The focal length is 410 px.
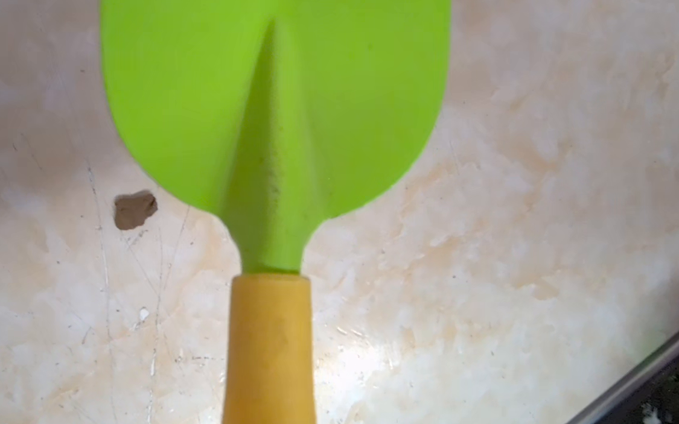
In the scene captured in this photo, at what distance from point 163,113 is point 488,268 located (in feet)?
1.017

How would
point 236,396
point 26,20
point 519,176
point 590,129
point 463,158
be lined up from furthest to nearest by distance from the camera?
point 590,129, point 519,176, point 463,158, point 26,20, point 236,396

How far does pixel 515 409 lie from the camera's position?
0.354 meters

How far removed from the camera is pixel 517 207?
0.364 metres

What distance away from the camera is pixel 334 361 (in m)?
0.288

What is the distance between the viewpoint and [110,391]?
0.728ft

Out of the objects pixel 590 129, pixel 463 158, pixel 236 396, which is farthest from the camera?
pixel 590 129

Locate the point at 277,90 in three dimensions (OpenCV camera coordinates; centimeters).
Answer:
(-1.4, -2.4, 9.0)

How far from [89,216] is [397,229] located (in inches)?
8.38

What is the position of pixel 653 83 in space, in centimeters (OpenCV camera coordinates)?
(27.6, -10.5, 44.0)

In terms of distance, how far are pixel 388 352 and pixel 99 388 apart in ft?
0.662

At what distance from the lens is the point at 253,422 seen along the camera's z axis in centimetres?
7.4

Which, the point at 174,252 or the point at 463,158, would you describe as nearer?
the point at 174,252

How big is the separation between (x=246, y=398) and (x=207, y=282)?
0.623ft

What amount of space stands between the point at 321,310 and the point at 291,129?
21.2 centimetres

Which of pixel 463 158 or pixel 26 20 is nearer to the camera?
pixel 26 20

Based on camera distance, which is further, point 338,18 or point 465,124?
point 465,124

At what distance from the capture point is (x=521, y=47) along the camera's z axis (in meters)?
0.375

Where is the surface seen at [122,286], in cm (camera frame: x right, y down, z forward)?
(-13.4, 4.3, 23.0)

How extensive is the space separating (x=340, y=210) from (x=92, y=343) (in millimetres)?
209

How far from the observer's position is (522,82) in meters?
0.373

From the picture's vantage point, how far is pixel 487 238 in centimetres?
35.0

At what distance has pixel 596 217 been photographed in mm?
401
